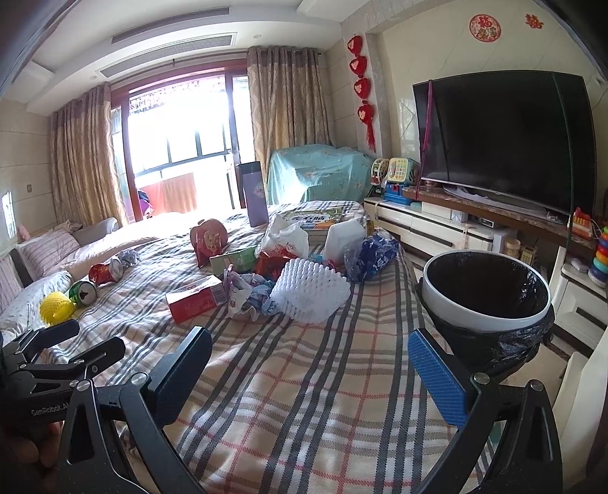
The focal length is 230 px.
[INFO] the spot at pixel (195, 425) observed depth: 0.14m
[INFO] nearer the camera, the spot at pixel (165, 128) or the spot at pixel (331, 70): the spot at pixel (331, 70)
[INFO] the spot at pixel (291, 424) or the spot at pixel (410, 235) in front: the spot at pixel (291, 424)
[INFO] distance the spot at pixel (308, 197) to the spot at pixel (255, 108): 1.37m
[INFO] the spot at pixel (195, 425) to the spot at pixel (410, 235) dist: 1.55m
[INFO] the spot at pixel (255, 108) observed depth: 2.14m
